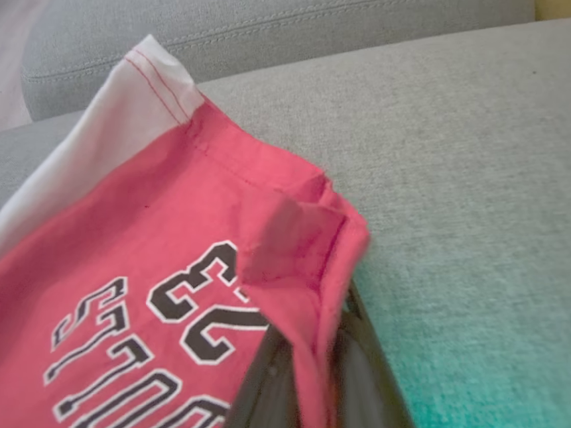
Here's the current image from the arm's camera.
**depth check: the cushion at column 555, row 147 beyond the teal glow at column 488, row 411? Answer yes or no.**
yes

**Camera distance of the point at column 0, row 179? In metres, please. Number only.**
0.194

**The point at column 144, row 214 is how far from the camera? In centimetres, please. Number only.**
13.2

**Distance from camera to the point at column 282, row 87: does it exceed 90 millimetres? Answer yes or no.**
yes

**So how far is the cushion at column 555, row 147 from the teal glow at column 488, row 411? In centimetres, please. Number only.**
10.4

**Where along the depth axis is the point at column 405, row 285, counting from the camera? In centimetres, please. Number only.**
10.0

